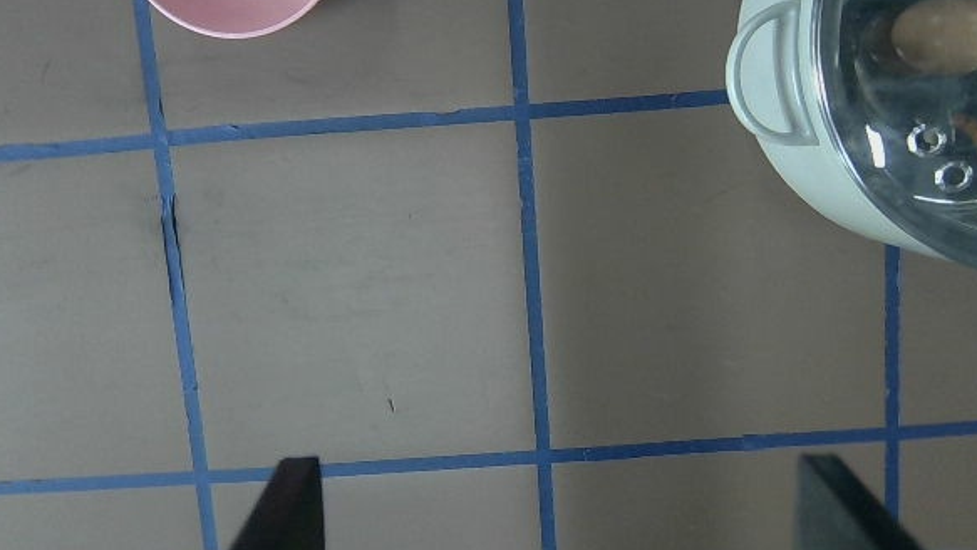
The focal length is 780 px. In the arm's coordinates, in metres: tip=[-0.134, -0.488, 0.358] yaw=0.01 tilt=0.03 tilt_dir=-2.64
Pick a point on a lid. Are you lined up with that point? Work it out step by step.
Lid: pixel (919, 9)
Where the gripper would land: (525, 218)
Gap right in the image ≈ 0.219 m
Gap up in the image ≈ 0.127 m
Image right, in the arm's axes = (cos(yaw), sin(yaw)) = (cos(0.01), sin(0.01)) = (1.000, 0.010)
Image up, in the arm's axes = (-sin(yaw), cos(yaw)) = (-0.010, 1.000)
Move = gap right × image right + gap up × image up = 0.219 × (1.000, 0.010) + 0.127 × (-0.010, 1.000) = (0.218, 0.129) m
Target = tip + move = (-0.134, -0.488) + (0.218, 0.129) = (0.084, -0.359) m
Length of the move = √(0.218² + 0.129²) = 0.253 m
Lined up (within 0.02 m)? 0.253 ≥ 0.02, so no
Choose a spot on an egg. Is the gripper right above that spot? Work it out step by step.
Egg: pixel (949, 34)
Where the gripper would land: (525, 218)
Gap right in the image ≈ 0.231 m
Gap up in the image ≈ 0.112 m
Image right, in the arm's axes = (cos(yaw), sin(yaw)) = (cos(0.01), sin(0.01)) = (1.000, 0.010)
Image up, in the arm's axes = (-sin(yaw), cos(yaw)) = (-0.010, 1.000)
Move = gap right × image right + gap up × image up = 0.231 × (1.000, 0.010) + 0.112 × (-0.010, 1.000) = (0.230, 0.114) m
Target = tip + move = (-0.134, -0.488) + (0.230, 0.114) = (0.096, -0.374) m
Length of the move = √(0.230² + 0.114²) = 0.257 m
Lined up (within 0.02 m)? 0.257 ≥ 0.02, so no
